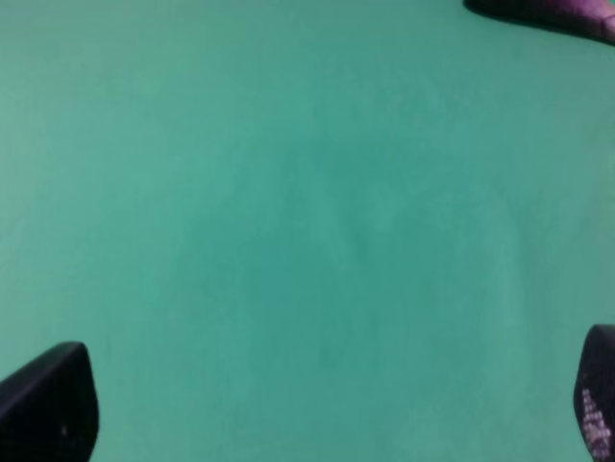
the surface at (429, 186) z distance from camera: 17.7 inches
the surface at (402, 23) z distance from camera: 22.7 inches
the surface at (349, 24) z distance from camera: 22.5 inches
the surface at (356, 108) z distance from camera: 19.7 inches
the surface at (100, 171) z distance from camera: 17.5 inches
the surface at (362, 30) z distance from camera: 22.3 inches
